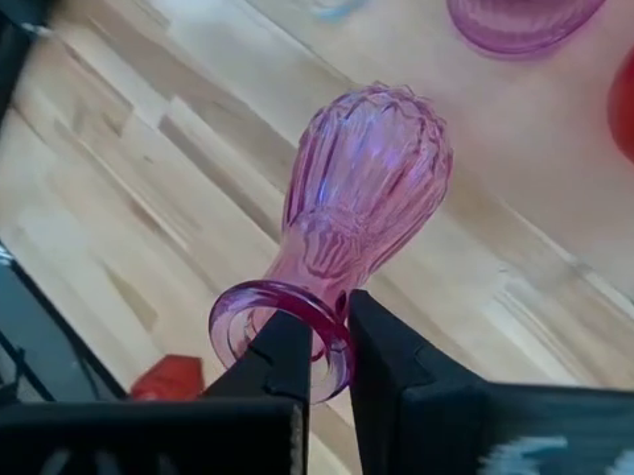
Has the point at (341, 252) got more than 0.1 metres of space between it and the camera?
Yes.
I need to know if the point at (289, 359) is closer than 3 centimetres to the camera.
No.
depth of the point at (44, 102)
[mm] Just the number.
522
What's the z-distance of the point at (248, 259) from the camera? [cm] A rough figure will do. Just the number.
45
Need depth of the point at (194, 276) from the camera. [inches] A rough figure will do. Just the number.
19
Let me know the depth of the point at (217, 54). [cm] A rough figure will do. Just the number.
42
